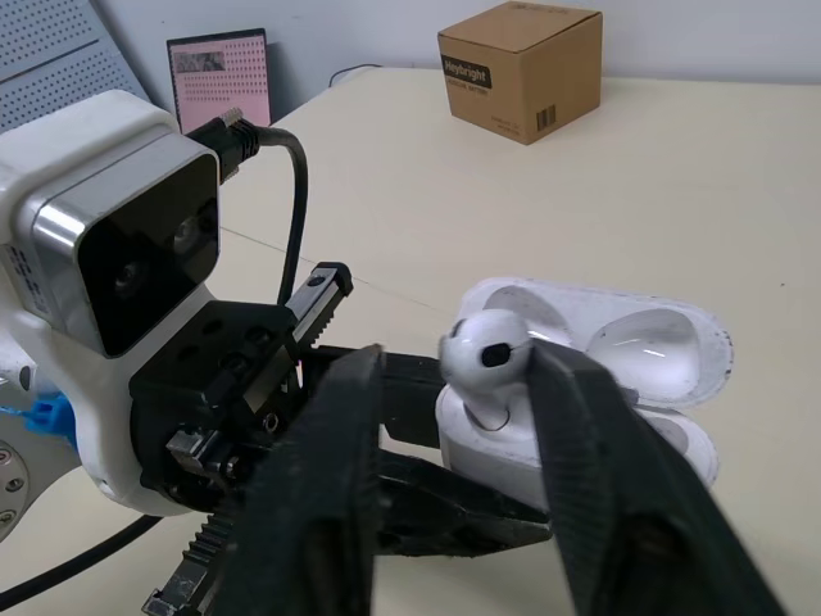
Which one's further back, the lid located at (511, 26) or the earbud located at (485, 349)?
lid
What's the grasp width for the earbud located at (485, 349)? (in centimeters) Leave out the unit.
1.6
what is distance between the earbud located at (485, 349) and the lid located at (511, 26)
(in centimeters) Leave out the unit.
47.7
